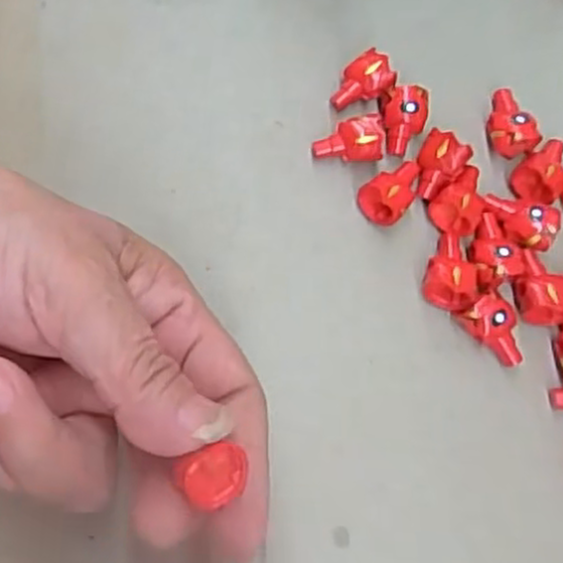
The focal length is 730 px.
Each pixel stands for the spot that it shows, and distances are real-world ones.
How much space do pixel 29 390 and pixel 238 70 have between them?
0.15 m

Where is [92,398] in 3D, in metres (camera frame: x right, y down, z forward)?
(-0.054, 0.033, 0.211)

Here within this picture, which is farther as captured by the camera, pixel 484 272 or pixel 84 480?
pixel 484 272

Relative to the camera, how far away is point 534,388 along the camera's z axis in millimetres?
275

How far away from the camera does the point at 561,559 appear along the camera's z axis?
0.26 metres

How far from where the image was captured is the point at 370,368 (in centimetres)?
26.6

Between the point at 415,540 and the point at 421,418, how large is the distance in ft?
0.12

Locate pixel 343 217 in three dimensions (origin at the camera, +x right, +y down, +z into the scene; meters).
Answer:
(0.022, -0.024, 0.275)

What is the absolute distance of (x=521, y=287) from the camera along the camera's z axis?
272mm

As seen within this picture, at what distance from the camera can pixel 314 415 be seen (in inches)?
10.17

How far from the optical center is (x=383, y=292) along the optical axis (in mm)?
273

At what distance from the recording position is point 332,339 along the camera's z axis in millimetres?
266

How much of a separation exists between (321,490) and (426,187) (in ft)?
0.36

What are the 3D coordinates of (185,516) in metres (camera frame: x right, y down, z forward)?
(-0.025, 0.056, 0.190)

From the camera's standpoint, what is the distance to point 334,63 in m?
0.28

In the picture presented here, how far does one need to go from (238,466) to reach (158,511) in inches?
0.90

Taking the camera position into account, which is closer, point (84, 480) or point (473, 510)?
point (84, 480)

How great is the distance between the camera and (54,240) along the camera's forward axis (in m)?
0.19

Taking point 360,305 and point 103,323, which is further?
point 360,305

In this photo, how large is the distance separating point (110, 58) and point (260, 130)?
65 mm

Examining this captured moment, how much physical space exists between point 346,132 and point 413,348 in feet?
0.26
